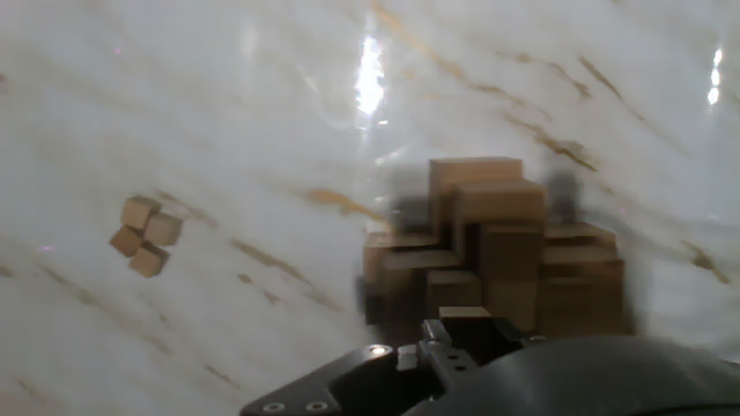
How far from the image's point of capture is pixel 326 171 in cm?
41.4

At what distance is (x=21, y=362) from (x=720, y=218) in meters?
0.58

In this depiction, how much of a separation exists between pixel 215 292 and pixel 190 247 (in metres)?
0.04

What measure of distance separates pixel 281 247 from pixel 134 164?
13.1 centimetres

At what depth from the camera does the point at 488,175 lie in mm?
340

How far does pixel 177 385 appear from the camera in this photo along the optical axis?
17.09 inches

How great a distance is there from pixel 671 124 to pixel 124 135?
0.43 m

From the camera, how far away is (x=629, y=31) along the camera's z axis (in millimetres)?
405

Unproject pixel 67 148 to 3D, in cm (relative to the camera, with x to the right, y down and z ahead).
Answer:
(-24.0, -4.8, 40.7)

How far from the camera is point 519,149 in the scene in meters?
0.41

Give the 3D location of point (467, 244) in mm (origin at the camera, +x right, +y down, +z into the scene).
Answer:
(51, 19, 296)

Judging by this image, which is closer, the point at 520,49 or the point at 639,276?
the point at 520,49

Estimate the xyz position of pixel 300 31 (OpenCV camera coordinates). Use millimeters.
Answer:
(-59, -136, 399)

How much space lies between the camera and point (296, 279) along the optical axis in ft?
1.40

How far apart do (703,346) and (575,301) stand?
0.23 m

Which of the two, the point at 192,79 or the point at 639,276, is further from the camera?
the point at 639,276

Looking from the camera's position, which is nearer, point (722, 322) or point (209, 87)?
point (209, 87)

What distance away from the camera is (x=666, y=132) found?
16.37 inches

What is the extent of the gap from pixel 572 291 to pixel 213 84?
11.66 inches

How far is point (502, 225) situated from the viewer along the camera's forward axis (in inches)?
11.47

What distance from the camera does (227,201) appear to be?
41.5 cm
